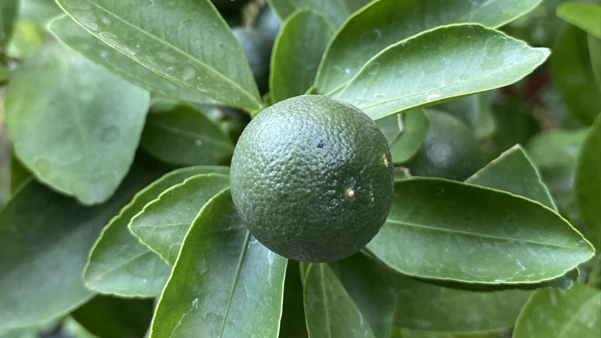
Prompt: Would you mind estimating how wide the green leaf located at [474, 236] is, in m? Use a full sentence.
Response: The green leaf located at [474, 236] is roughly 0.027 m across.

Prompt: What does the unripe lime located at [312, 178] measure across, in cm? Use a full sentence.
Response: To fit around the unripe lime located at [312, 178], the fingers should spread 4.2 cm.

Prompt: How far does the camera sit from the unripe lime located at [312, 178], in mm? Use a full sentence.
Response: The distance between the lens and the unripe lime located at [312, 178] is 132 mm.

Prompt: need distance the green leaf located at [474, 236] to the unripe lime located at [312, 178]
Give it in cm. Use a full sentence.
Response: The direct distance between the green leaf located at [474, 236] and the unripe lime located at [312, 178] works out to 5.8 cm.

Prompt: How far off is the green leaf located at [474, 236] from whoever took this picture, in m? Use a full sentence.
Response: The range from the camera to the green leaf located at [474, 236] is 0.159 m.

